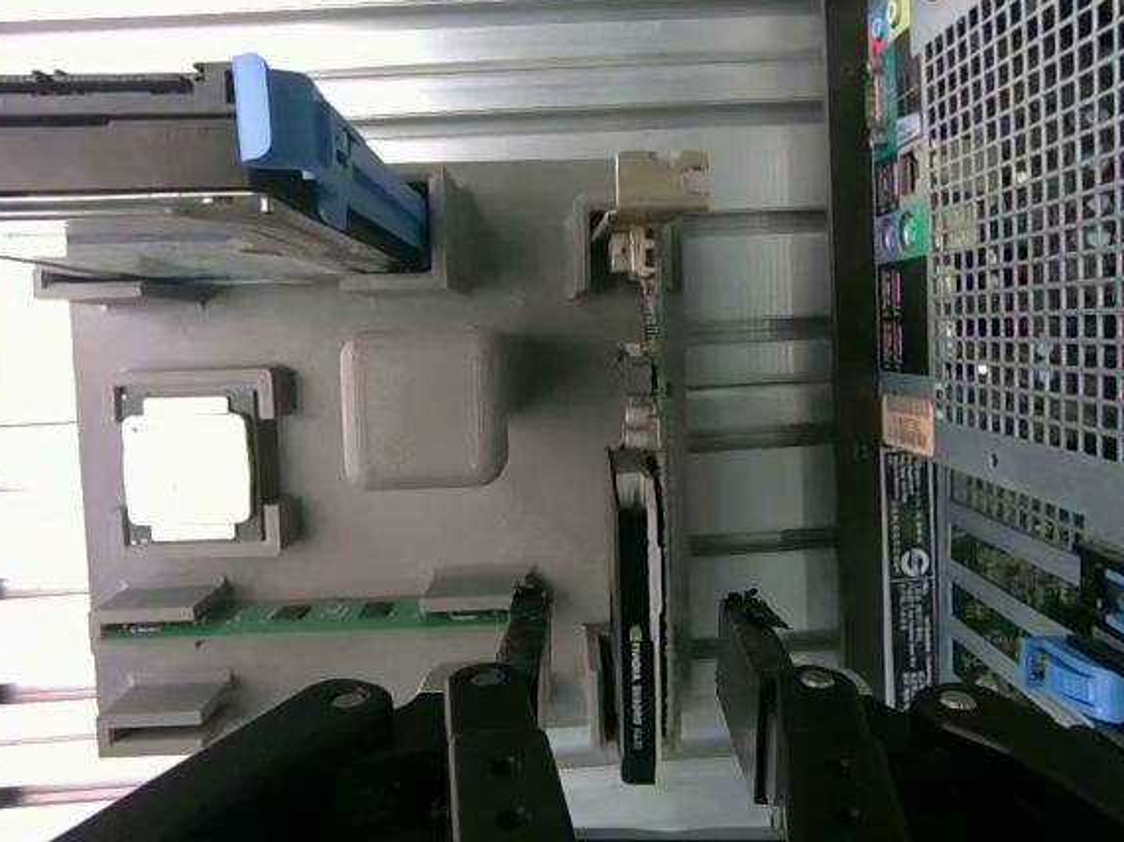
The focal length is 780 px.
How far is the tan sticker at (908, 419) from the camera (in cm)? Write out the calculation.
Physical span: about 1.7 cm
Opposite edges: (908, 398), (908, 449)
Span in the image = 449 - 398 = 51 px
Distance from the camera = focal length * physical span / span in the image = 780 * 1.7 / 51 = 26.0 cm
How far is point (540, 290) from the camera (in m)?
0.280
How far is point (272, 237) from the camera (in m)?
0.165
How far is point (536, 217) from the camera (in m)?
0.278
